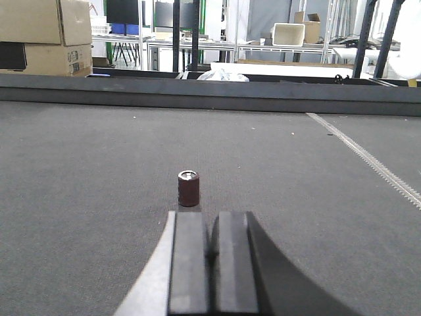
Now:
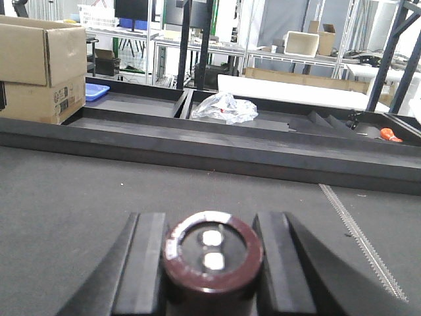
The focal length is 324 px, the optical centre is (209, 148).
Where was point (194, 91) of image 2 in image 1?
[189, 72]
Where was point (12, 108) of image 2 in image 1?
[32, 68]
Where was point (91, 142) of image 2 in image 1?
[103, 91]
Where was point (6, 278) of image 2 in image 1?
[50, 161]
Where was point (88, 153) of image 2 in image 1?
[101, 102]
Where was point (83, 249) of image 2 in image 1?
[110, 147]
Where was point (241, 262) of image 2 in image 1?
out of view
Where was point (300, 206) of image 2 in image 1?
[289, 123]
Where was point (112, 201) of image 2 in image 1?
[128, 125]
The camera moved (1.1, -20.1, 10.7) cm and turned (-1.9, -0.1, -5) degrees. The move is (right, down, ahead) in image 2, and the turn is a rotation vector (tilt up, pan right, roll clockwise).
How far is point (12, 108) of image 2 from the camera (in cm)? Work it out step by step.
Match in image 1: (32, 68)
Lens distortion: small
Without the rotation = (32, 68) rotated by (1.9, 0.1, 5) degrees = (39, 41)
Parallax in y = 41 - 108 = -67 px
Pixels from centre = 41 - 148 = -107 px
Depth = (focal length × move down - pixels from centre × move ahead) / parallax = (324 × (-20.1) - (-107) × 10.7) / (-67) = (-6512.4 - (-1144.9)) / (-67) = -5367.5 / (-67) = 80.1 cm
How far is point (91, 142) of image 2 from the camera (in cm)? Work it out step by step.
Match in image 1: (103, 91)
Lens distortion: small
Without the rotation = (103, 91) rotated by (1.9, 0.1, 5) degrees = (109, 71)
Parallax in y = 71 - 142 = -71 px
Pixels from centre = 71 - 148 = -77 px
Depth = (focal length × move down - pixels from centre × move ahead) / parallax = (324 × (-20.1) - (-77) × 10.7) / (-71) = (-6512.4 - (-823.9)) / (-71) = -5688.5 / (-71) = 80.1 cm
